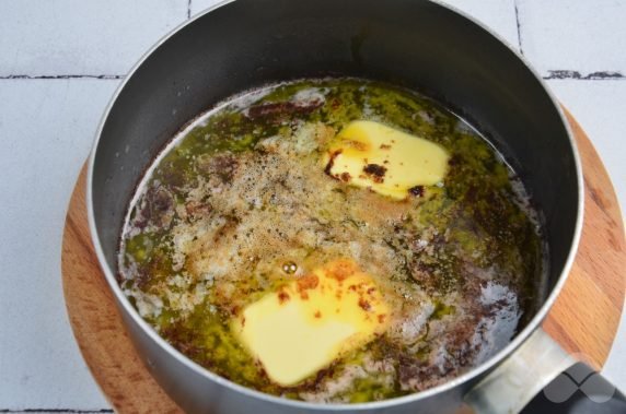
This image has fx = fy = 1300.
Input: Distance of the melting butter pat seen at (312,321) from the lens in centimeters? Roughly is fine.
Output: 42
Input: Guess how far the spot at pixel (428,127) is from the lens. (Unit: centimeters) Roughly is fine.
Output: 47
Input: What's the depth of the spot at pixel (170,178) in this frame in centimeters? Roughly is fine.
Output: 46
